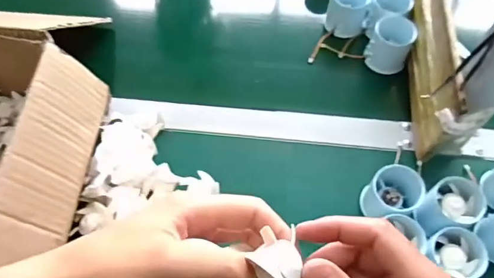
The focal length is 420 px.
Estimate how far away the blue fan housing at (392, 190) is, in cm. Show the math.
Edge pixels: (361, 192), (426, 192)
Physical span ≈ 6.9 cm
Span in pixels = 426 - 361 = 65 px
Distance = focal length · physical span / span in pixels = 420 · 6.9 / 65 = 44.6 cm
